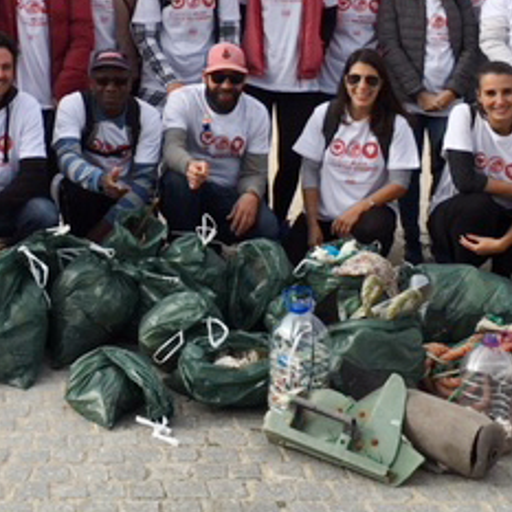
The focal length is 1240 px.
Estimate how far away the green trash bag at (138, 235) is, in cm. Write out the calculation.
Opposite edges: (102, 245), (158, 213)
True size ≈ 29.1 cm
Apparent size = √((158 − 102)² + (245 − 213)²) = 64 px
Distance = focal length × true size / apparent size = 1240 × 29.1 / 64 = 563.8 cm
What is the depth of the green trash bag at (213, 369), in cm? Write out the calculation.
Opposite edges: (173, 374), (269, 374)
True size ≈ 36.1 cm
Apparent size = 269 − 173 = 96 px
Distance = focal length × true size / apparent size = 1240 × 36.1 / 96 = 466.3 cm
